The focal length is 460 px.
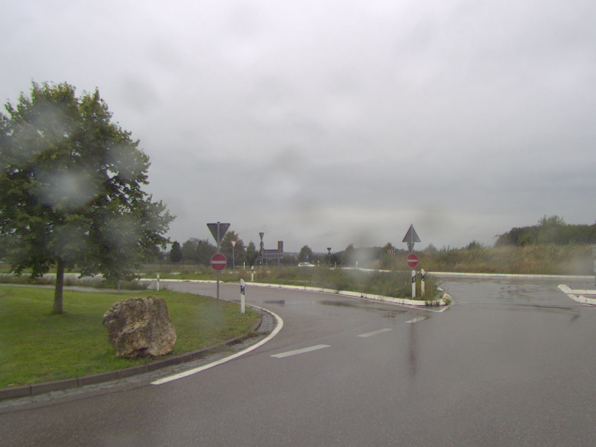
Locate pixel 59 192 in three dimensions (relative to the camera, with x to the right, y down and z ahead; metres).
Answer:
(-5.94, -0.73, 11.38)

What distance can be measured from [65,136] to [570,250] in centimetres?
3804

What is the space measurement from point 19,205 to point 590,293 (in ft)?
62.3

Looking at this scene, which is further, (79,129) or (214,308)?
(214,308)

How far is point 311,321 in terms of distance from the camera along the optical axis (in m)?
11.5

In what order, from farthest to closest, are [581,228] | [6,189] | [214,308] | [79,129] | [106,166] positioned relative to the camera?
[581,228], [214,308], [106,166], [79,129], [6,189]

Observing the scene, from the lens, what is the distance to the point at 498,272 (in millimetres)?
33488

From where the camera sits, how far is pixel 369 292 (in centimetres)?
2061

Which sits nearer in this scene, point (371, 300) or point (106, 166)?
point (106, 166)

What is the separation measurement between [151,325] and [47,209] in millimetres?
5151

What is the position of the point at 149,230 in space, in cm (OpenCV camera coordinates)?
(-418, 19, 1281)

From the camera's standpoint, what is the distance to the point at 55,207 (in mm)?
9981

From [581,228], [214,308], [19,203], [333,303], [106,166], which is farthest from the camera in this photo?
[581,228]

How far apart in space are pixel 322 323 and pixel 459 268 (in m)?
27.4

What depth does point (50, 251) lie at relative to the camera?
33.8ft

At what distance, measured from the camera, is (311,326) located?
10607 millimetres

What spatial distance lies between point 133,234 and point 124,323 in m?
5.02

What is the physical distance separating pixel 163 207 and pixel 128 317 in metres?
6.47

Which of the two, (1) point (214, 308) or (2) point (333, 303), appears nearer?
(1) point (214, 308)

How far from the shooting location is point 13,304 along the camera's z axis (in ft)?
41.6

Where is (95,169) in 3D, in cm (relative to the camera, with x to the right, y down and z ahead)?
(-500, -128, 1130)

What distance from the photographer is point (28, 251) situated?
423 inches

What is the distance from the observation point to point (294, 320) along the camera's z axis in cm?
1167
